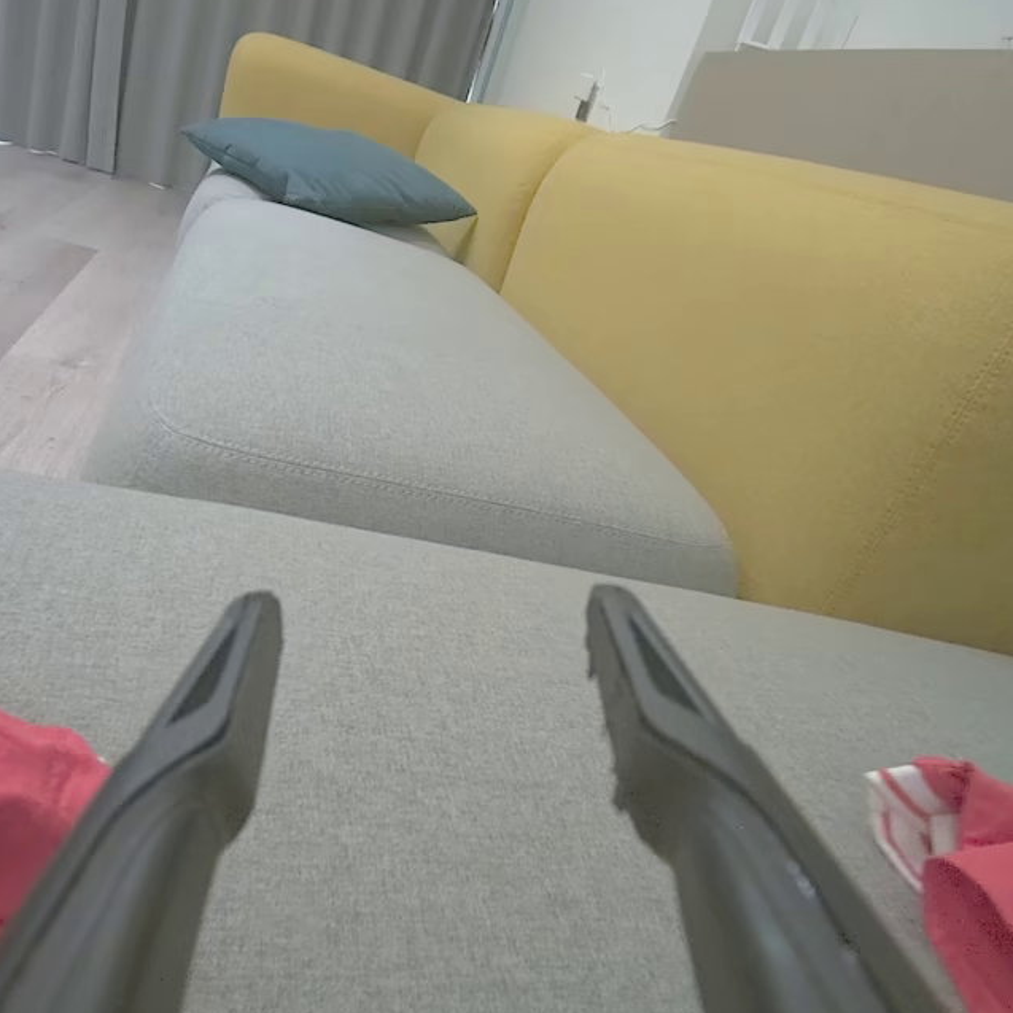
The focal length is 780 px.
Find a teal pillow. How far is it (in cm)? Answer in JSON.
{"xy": [323, 170], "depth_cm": 150.6}
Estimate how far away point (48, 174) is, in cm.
277.9
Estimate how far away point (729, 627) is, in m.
0.448
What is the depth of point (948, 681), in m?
0.475
